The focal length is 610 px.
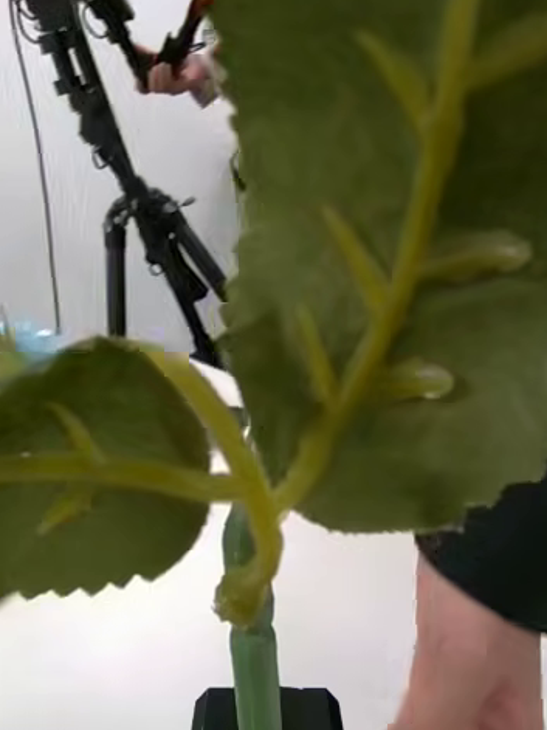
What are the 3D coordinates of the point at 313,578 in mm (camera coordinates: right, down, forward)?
(35, 184, 515)

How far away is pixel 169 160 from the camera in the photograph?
205.9 cm

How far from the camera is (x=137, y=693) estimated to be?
0.468 metres

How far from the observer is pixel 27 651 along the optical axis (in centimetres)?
54.2

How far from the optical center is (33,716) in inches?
18.86

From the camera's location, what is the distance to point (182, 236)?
47.52 inches

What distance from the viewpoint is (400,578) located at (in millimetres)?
487

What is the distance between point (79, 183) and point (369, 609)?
1640 millimetres

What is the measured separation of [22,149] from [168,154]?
503 millimetres

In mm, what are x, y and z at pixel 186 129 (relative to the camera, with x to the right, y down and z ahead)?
(-286, -771, 2036)

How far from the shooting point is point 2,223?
1751 mm

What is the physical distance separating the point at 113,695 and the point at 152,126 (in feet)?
6.076

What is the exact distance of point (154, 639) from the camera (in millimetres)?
511

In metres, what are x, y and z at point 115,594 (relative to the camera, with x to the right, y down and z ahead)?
(-0.153, 0.223, 0.573)

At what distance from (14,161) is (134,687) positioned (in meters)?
1.598

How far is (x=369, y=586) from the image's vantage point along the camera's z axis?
489 millimetres
